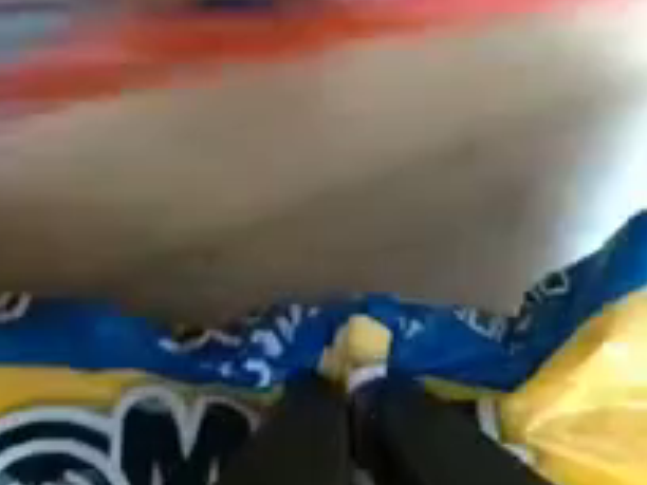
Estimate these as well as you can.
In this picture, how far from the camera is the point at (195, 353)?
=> about 111 mm
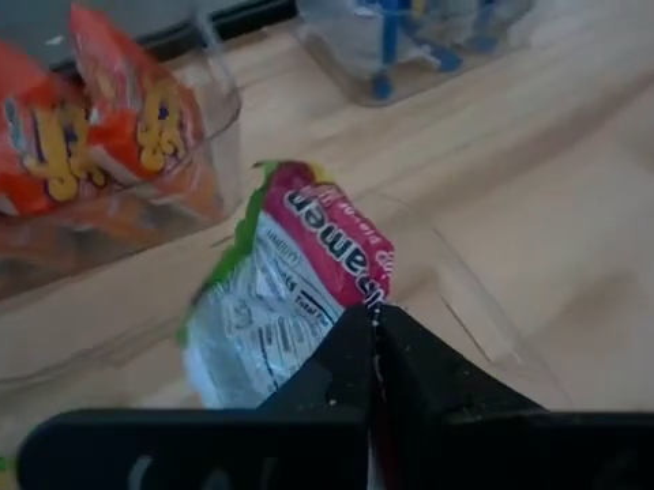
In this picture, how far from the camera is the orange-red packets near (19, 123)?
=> about 257 mm
